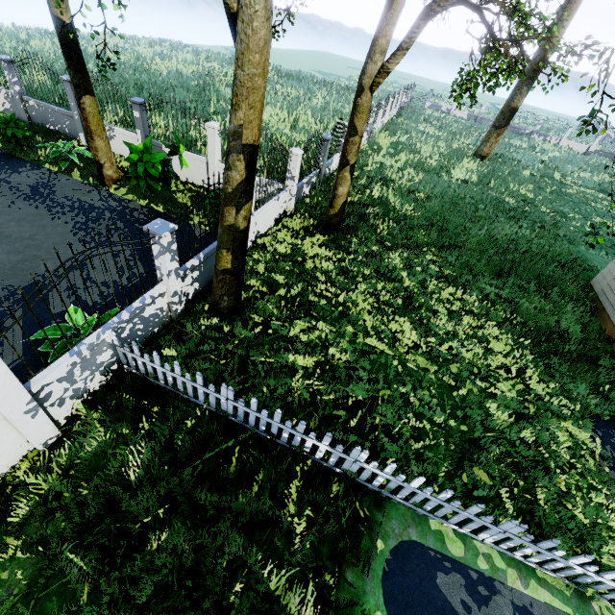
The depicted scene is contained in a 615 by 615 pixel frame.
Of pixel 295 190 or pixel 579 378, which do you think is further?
pixel 295 190

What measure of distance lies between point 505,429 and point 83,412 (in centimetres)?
838

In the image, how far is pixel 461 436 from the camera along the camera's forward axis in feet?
20.4

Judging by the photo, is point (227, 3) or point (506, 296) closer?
point (227, 3)

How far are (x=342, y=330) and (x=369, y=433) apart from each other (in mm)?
2578

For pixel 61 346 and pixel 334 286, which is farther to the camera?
pixel 334 286

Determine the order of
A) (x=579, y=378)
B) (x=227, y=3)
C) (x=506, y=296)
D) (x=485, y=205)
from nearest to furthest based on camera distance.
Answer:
(x=227, y=3), (x=579, y=378), (x=506, y=296), (x=485, y=205)

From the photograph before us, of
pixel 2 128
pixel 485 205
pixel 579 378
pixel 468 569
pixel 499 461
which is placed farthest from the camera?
pixel 485 205

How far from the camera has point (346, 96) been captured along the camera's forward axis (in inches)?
1250

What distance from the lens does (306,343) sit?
760cm

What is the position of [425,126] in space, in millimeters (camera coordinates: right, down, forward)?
(11102, -17083, 29000)

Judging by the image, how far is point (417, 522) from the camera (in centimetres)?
525

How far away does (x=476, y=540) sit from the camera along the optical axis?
16.9 feet

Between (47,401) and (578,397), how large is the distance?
36.8 ft

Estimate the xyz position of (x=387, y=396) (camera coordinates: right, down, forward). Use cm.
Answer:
(182, 202, 698)

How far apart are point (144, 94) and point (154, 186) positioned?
10.7 metres

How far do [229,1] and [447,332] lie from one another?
8.05 metres

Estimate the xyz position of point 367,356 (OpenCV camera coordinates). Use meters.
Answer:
(1.41, 1.14, 7.22)

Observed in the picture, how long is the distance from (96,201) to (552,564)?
14.8m

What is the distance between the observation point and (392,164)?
1806 cm

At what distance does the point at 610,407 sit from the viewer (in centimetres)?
754

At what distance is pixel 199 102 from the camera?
20.2 metres

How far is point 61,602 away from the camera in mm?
3947
